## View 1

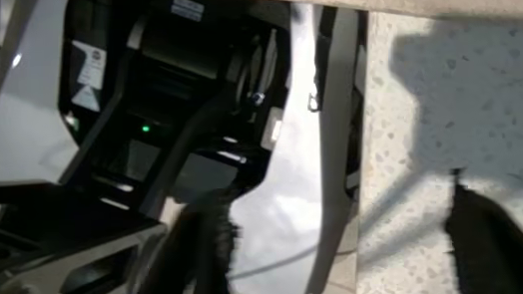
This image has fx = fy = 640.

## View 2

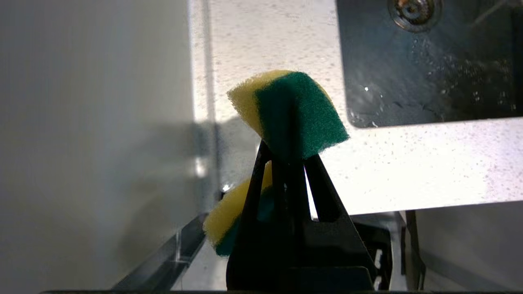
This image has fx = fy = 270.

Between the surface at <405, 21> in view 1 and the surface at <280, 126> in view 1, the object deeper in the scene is the surface at <280, 126> in view 1.
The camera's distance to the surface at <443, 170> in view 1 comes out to 23 centimetres.
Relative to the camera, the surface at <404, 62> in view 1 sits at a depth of 22 centimetres.
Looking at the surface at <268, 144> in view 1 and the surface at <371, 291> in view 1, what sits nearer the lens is the surface at <371, 291> in view 1.
